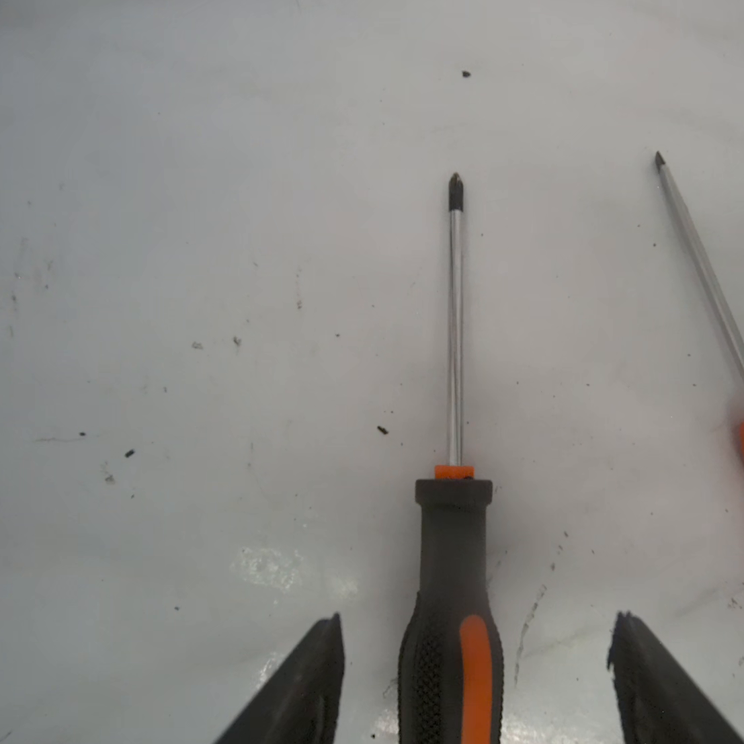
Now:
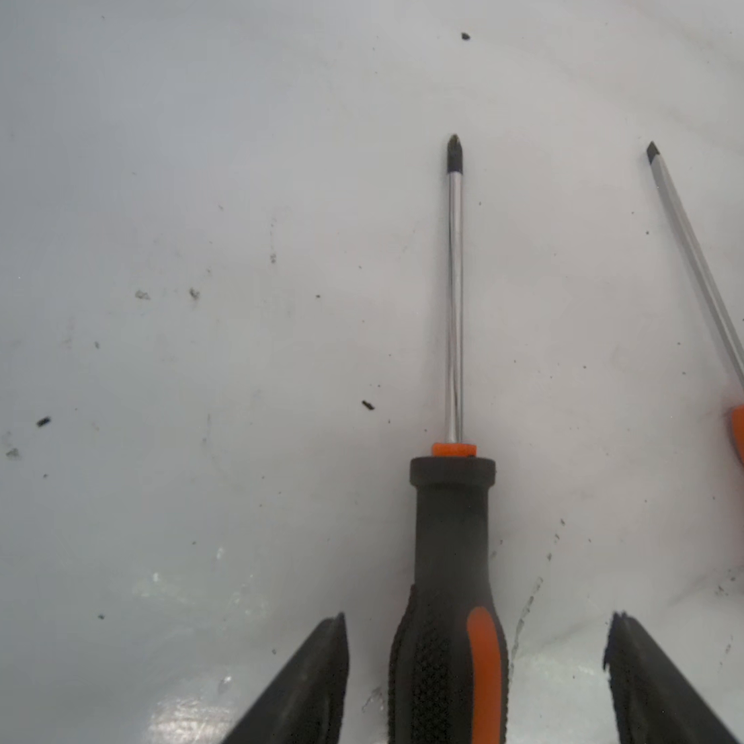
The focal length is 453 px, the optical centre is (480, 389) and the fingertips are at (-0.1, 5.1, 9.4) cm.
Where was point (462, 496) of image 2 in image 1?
[461, 514]
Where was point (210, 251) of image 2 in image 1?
[248, 303]
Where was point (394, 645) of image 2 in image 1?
[402, 644]
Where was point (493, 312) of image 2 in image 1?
[495, 339]
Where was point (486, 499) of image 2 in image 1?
[483, 517]
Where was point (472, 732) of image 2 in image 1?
[463, 728]
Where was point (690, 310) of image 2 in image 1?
[700, 320]
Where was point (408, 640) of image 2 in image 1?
[411, 641]
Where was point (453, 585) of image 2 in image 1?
[451, 595]
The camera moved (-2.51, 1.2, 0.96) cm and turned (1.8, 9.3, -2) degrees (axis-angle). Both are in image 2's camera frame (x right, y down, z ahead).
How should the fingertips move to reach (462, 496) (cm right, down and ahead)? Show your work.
In image 1: (461, 514)
Lens distortion: small
Without the rotation = (461, 514) rotated by (-1.8, -9.3, 2) degrees = (381, 530)
Parallax in x = 381 − 462 = -81 px
Pixels from centre = 381 − 480 = -99 px
Depth = (focal length × move right − pixels from centre × move ahead) ÷ parallax = (453 × (-2.51) − (-99) × 0.96) ÷ (-81) = (-1137.03 − (-95.04)) ÷ (-81) = -1041.99 ÷ (-81) = 12.9 cm
Right of the camera ≈ -0.5 cm
Down from the camera ≈ 2.8 cm
Offset = (right, down, depth) − fingertips = (-0.5, 2.8, 12.9) − (-0.1, 5.1, 9.4) = (-0.4, -2.3, 3.5) cm
Would closing now pinch that exact spot? no
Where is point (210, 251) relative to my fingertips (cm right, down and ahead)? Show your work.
In image 1: (248, 303)
Lens distortion: small
Without the rotation = (248, 303) rotated by (-1.8, -9.3, 2) degrees = (151, 299)
Parallax in x = 151 − 210 = -59 px
Pixels from centre = 151 − 480 = -329 px
Depth = (focal length × move right − pixels from centre × move ahead) ÷ parallax = (453 × (-2.51) − (-329) × 0.96) ÷ (-59) = (-1137.03 − (-315.84)) ÷ (-59) = -821.19 ÷ (-59) = 13.9 cm
Right of the camera ≈ -8.3 cm
Down from the camera ≈ -4.0 cm
Offset = (right, down, depth) − fingertips = (-8.3, -4.0, 13.9) − (-0.1, 5.1, 9.4) = (-8.2, -9.1, 4.5) cm
Would closing now pinch that exact spot? no
